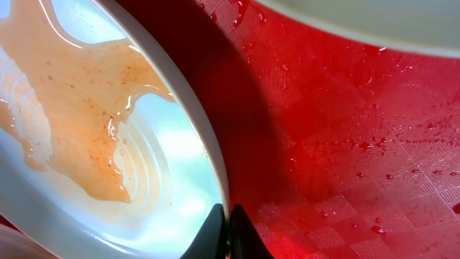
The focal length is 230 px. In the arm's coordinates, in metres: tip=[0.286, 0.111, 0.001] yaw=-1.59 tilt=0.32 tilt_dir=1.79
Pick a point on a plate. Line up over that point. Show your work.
Plate: pixel (70, 212)
Spot straight below the gripper: (235, 194)
Offset right in the picture ~ -0.106 m
Offset up in the picture ~ -0.041 m
Picture right, in the arm's axes = (cos(yaw), sin(yaw)) = (cos(-1.59), sin(-1.59)) = (-0.019, -1.000)
Picture up, in the arm's axes = (-sin(yaw), cos(yaw)) = (1.000, -0.019)
Move = offset right * picture right + offset up * picture up = -0.106 * (-0.019, -1.000) + (-0.041) * (1.000, -0.019) = (-0.039, 0.107) m
Target = tip + move = (0.286, 0.111) + (-0.039, 0.107) = (0.247, 0.218) m
Length of the move = sqrt((-0.039)**2 + 0.107**2) = 0.114 m
Lined up before moving (within 0.02 m)? 0.114 >= 0.02, so no
